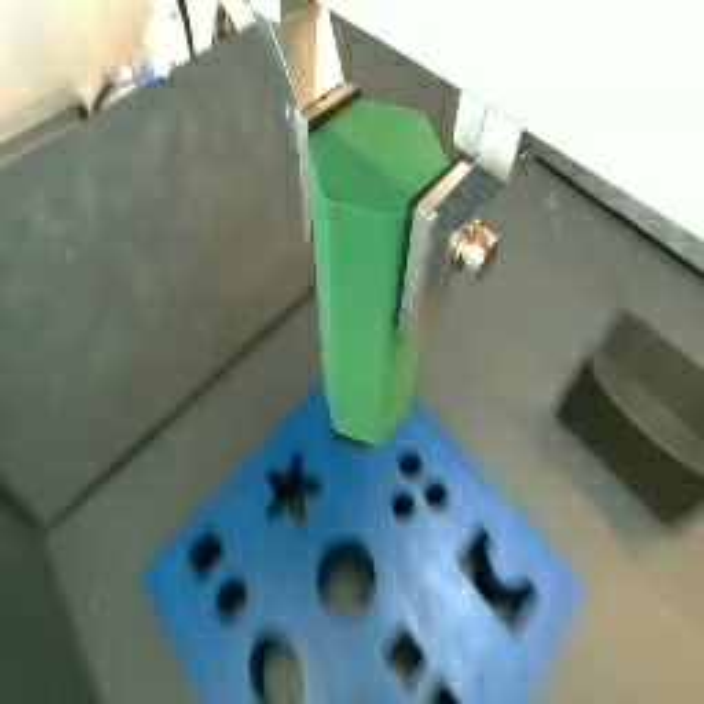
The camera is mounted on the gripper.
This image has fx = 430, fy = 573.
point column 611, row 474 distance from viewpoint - 39.4cm
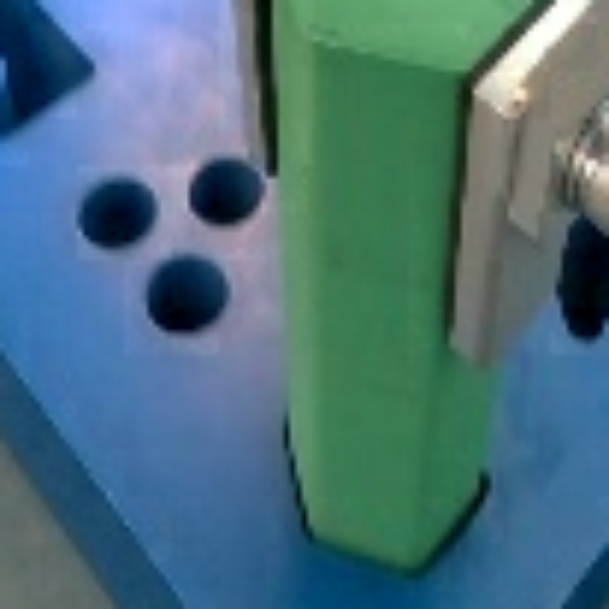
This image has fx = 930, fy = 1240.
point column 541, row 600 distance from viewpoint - 17.7cm
